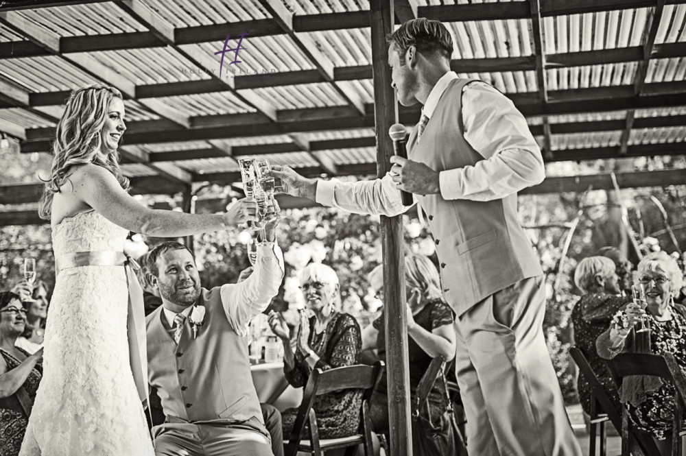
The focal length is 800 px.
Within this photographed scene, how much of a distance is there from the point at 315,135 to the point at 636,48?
4298 millimetres

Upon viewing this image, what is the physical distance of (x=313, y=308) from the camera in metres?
5.79

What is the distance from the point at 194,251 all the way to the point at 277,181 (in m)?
9.84

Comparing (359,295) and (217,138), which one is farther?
(359,295)

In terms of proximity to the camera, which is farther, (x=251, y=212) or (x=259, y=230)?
(x=259, y=230)

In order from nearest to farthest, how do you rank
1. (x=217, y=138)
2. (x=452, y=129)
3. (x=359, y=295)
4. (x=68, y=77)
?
1. (x=452, y=129)
2. (x=68, y=77)
3. (x=217, y=138)
4. (x=359, y=295)

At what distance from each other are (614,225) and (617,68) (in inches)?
247

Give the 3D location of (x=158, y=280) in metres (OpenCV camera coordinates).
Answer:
(-0.96, 0.27, 4.20)

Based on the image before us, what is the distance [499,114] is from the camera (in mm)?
2662

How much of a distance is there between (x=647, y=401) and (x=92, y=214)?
11.6ft

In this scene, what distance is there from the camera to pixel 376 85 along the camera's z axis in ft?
16.5

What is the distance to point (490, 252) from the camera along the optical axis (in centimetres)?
267

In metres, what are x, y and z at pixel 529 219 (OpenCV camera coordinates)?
(3.38, -0.16, 14.52)

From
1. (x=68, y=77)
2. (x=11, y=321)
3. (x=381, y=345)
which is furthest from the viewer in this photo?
(x=68, y=77)

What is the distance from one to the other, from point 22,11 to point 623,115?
6866mm

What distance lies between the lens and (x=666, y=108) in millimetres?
8875

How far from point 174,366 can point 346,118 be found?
18.6 feet

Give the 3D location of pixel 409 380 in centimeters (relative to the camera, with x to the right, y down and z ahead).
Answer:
(43, 99, 520)

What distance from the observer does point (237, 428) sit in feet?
12.4

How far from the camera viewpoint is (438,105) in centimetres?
288

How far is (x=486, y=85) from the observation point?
281cm

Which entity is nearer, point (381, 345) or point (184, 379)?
point (184, 379)

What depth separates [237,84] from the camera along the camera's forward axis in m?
8.02
